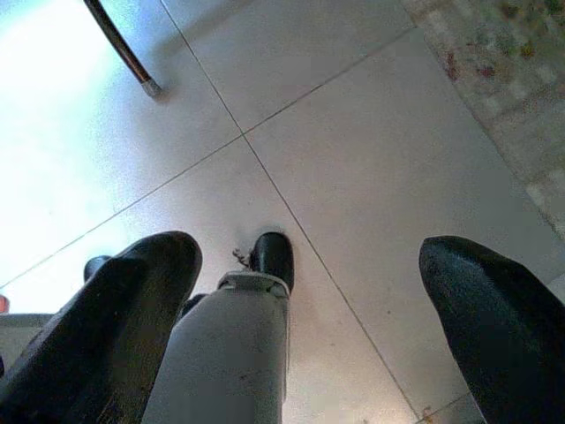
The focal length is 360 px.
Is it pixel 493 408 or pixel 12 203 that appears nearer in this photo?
pixel 493 408

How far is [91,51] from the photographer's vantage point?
62.3 cm

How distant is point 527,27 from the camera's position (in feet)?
1.950

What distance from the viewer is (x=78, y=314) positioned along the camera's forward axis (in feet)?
0.202

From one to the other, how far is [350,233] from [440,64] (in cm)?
32.7

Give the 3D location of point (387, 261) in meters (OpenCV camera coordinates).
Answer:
(0.176, 0.089, 0.602)

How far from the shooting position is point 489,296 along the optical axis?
0.232 feet

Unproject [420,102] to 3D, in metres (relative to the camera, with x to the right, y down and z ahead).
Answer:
(0.234, -0.179, 0.604)

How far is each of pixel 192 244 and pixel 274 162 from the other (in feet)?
1.702

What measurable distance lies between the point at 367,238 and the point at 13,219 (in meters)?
0.628

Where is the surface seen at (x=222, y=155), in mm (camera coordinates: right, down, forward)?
(-103, -90, 618)

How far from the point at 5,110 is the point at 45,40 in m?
0.145

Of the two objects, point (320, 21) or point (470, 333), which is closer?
point (470, 333)

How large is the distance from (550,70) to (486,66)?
0.333 ft

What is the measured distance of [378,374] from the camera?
1.972 ft

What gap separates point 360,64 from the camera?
0.607m

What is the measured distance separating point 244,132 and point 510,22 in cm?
48.3

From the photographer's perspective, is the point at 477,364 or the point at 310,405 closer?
the point at 477,364

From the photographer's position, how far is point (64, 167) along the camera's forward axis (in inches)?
24.86

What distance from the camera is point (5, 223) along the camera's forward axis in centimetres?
63.9

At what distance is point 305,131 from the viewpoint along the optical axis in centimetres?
61.1
